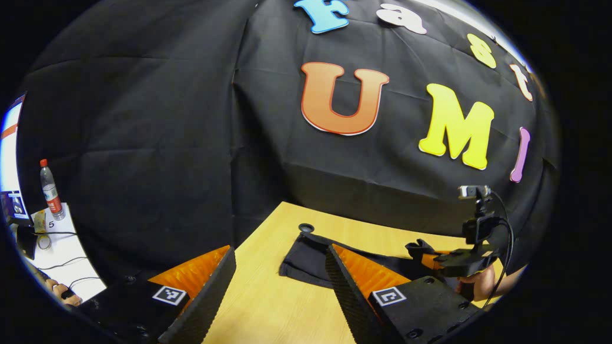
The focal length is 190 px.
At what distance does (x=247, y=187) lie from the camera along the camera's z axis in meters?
0.739

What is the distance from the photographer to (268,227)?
0.524m

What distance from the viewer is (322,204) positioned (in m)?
0.698

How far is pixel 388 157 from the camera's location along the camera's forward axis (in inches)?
23.27

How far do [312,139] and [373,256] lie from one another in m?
0.461

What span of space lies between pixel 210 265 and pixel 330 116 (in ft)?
1.975

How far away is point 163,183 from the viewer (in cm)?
49.9

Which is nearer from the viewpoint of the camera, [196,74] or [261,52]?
[196,74]

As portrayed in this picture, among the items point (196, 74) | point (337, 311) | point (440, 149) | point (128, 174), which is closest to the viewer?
point (337, 311)

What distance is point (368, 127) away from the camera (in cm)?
58.9

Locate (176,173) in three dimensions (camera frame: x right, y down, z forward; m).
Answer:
(-0.434, 0.005, 0.526)

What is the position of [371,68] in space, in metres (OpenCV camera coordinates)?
(0.242, -0.410, 0.540)

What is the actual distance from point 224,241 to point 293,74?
0.834 m

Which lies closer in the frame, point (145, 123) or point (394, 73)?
point (145, 123)

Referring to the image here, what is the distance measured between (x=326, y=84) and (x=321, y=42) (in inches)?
8.47

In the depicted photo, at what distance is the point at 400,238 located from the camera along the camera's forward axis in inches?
22.99

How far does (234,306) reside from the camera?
9.10 inches

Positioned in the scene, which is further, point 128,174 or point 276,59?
point 276,59

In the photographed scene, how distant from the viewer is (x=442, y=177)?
0.553 meters

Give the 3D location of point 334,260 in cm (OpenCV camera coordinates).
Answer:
(2.2, 7.1, 12.0)

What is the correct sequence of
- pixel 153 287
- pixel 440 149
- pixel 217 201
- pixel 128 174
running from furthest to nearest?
pixel 217 201
pixel 440 149
pixel 128 174
pixel 153 287

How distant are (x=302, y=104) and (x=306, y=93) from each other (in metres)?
0.051

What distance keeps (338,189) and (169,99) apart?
677 millimetres
